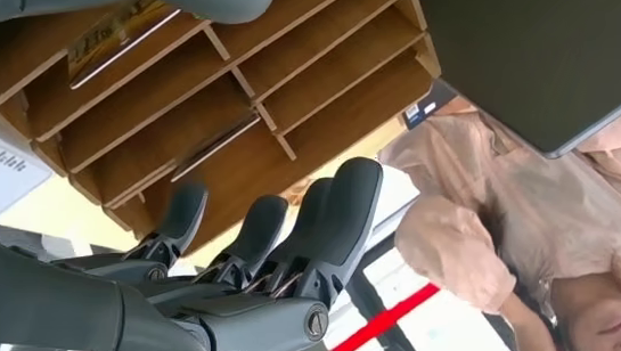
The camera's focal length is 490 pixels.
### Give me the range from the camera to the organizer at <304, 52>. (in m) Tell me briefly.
I'd estimate 0.259 meters.

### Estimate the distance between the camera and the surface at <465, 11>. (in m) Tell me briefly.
It's roughly 0.340 meters from the lens.

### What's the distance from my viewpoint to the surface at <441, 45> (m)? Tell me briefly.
Roughly 0.330 meters from the viewpoint.

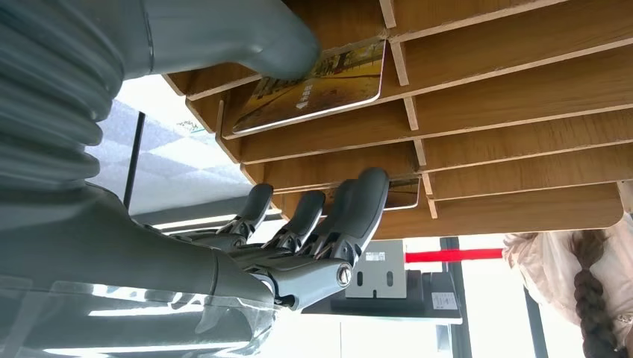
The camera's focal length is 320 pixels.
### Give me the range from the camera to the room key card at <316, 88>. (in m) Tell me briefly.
I'd estimate 0.116 meters.

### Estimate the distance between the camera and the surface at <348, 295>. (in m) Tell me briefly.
It's roughly 1.081 meters from the lens.

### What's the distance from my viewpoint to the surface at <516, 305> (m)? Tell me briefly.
Roughly 2.865 meters from the viewpoint.

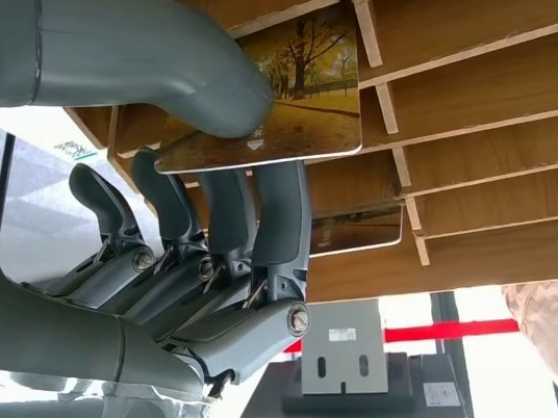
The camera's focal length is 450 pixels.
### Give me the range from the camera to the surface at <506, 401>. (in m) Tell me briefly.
I'd estimate 2.942 meters.

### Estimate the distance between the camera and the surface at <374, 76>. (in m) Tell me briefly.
It's roughly 0.131 meters from the lens.

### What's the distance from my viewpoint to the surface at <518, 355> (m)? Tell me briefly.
Roughly 3.001 meters from the viewpoint.

